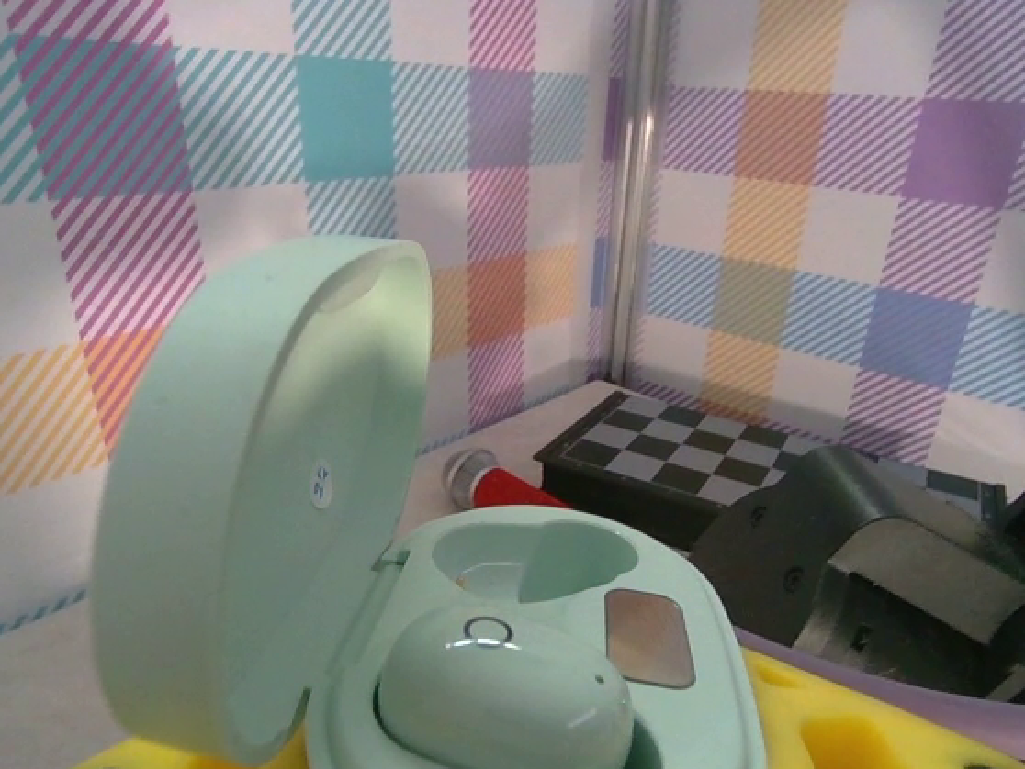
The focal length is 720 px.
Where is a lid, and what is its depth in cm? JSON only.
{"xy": [313, 478], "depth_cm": 8.0}
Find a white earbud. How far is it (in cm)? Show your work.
Location: (489, 692)
Edge pixels: (394, 644), (625, 760)
Span in pixels = √((625 - 394)² + (760 - 644)²) = 258 px
Actual span ≈ 2.1 cm
Distance from the camera = focal length × actual span / span in pixels = 720 × 2.1 / 258 = 5.9 cm
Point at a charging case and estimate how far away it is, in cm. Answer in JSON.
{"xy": [219, 454], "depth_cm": 4.9}
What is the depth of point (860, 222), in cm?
72.3
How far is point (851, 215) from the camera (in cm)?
72.7
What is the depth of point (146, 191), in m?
0.465
